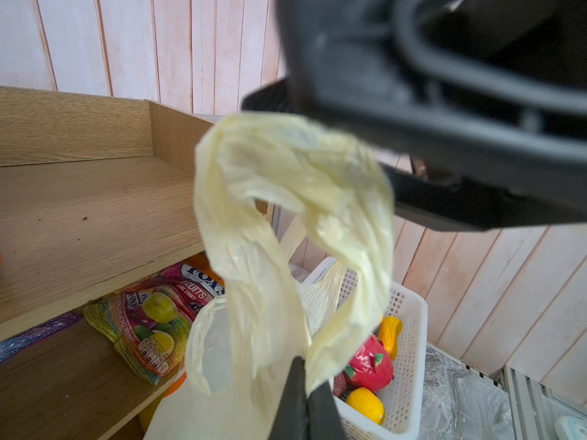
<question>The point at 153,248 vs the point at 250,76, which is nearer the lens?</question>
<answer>the point at 153,248</answer>
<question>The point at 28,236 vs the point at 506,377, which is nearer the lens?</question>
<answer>the point at 28,236</answer>
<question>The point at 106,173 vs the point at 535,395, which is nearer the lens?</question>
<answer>the point at 106,173</answer>
